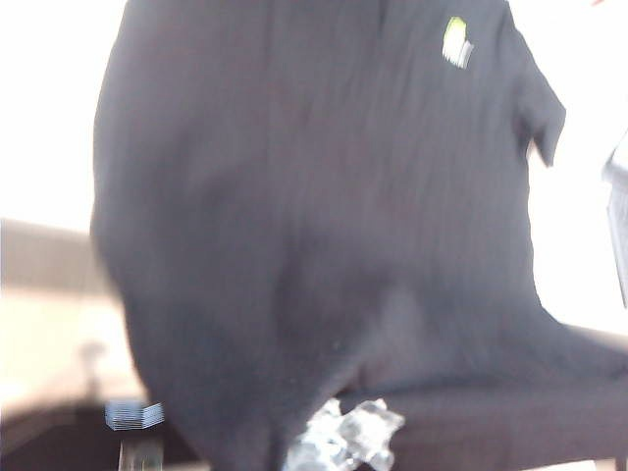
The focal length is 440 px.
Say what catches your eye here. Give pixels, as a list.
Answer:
- T-shirt (314, 226)
- short sleeve (542, 110)

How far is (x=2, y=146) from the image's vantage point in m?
0.23

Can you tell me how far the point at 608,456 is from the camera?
287mm

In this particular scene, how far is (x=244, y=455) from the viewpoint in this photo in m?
0.17

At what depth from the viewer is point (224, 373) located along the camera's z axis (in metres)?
0.20

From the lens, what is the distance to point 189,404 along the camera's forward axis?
0.18m
